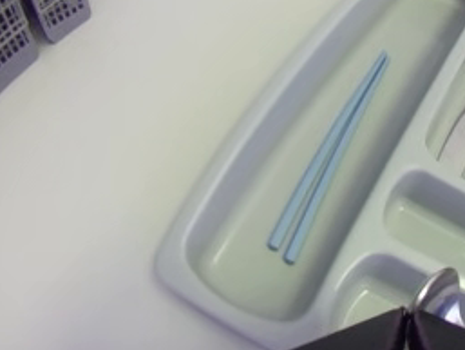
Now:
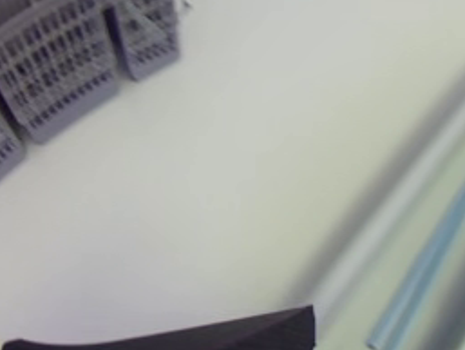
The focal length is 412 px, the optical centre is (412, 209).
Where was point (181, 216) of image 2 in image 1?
[89, 151]
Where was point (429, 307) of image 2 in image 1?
[330, 201]
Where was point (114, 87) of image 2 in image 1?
[34, 52]
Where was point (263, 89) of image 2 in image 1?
[164, 27]
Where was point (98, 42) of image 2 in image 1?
[12, 8]
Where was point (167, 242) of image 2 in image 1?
[76, 177]
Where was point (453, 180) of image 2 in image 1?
[351, 78]
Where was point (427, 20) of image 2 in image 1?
out of view
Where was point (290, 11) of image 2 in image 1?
out of view
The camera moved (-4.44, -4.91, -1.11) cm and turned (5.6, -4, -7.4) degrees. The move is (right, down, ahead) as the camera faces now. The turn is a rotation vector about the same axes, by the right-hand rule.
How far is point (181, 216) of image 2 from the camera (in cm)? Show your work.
Match in image 1: (89, 151)
Lens distortion: too large to triangulate
Estimated depth: about 24.3 cm
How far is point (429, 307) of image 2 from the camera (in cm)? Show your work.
Match in image 1: (330, 201)
Lens distortion: small
Without the rotation = (330, 201) rotated by (-5.6, 4, 7.4) degrees = (358, 233)
Disparity in y = 233 - 307 = -74 px
Pixels from centre = 233 - 209 = 24 px
Depth = (focal length * move down - pixels from centre * move ahead) / disparity = (412 * (-4.91) - 24 * (-1.11)) / (-74) = (-2022.92 - (-26.64)) / (-74) = -1996.28 / (-74) = 27.0 cm
